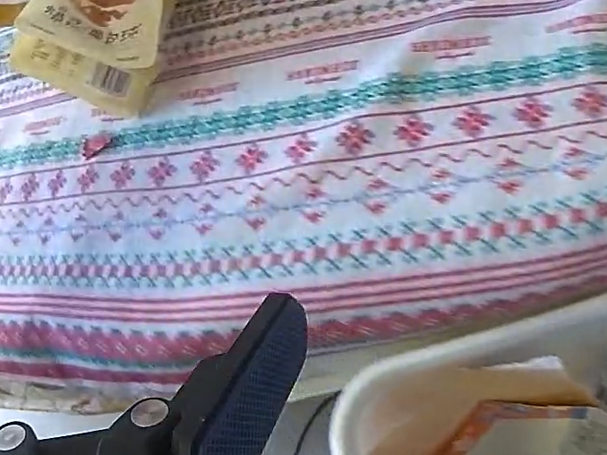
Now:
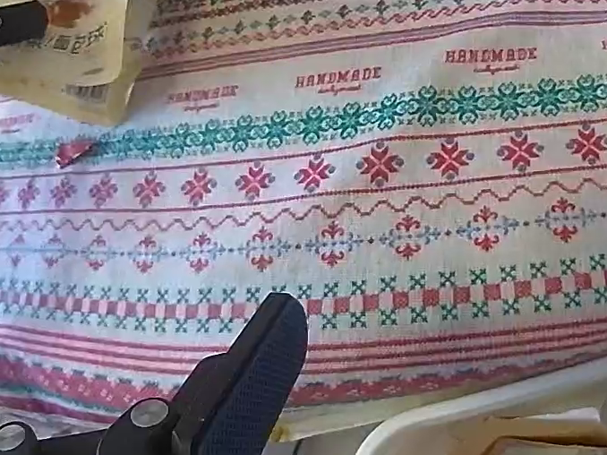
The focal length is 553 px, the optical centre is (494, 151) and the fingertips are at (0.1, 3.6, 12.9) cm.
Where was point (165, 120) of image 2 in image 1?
[177, 114]
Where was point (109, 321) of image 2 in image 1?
[126, 282]
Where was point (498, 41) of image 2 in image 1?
[456, 32]
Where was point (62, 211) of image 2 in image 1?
[86, 194]
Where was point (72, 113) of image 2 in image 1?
[96, 110]
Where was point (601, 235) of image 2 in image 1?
[541, 186]
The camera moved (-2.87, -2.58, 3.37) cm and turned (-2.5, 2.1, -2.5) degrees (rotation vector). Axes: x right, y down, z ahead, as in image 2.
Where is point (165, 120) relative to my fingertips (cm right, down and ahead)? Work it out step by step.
Same point in image 1: (177, 114)
Lens distortion: too large to triangulate
Depth ≈ 23.1 cm
Right of the camera ≈ -15.8 cm
Down from the camera ≈ -1.5 cm
From the fingertips = (right, down, depth) - fingertips = (-15.8, -1.5, 23.1) - (0.1, 3.6, 12.9) = (-15.9, -5.1, 10.2) cm
If I closed now, would that point be between the fingertips? no
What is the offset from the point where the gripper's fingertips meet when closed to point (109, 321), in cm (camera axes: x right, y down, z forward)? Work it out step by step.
Same point in image 1: (126, 282)
Lens distortion: too large to triangulate
Depth ≈ 18.7 cm
Right of the camera ≈ -16.6 cm
Down from the camera ≈ 7.3 cm
From the fingertips = (right, down, depth) - fingertips = (-16.6, 7.3, 18.7) - (0.1, 3.6, 12.9) = (-16.7, 3.7, 5.8) cm
If I closed now, would that point be between the fingertips? no
